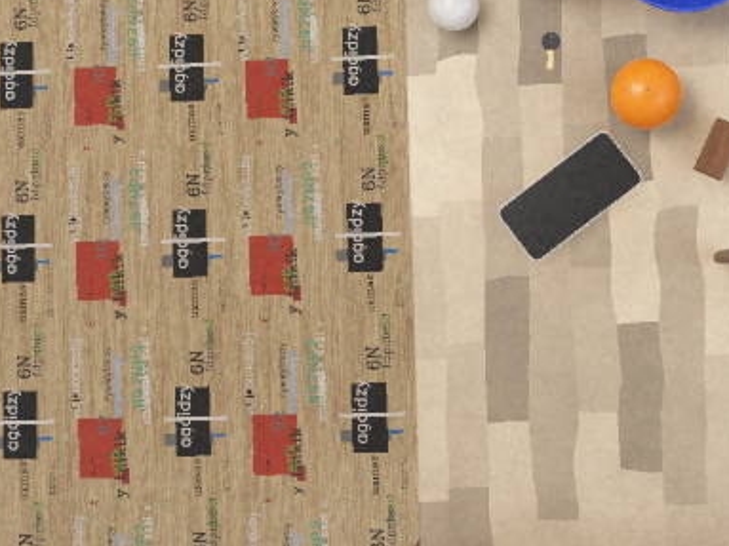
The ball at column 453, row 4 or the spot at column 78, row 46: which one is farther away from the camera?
The spot at column 78, row 46.
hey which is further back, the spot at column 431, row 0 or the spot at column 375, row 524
The spot at column 375, row 524.
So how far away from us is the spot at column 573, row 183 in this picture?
Approximately 1.50 m.
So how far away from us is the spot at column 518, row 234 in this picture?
Approximately 1.51 m.
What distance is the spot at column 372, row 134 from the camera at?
Approximately 2.29 m.
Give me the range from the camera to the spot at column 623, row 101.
Approximately 1.44 m.
